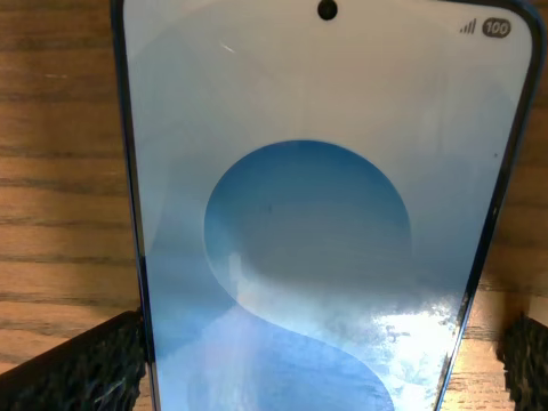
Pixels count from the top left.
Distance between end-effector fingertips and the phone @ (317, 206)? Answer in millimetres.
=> 39 millimetres.
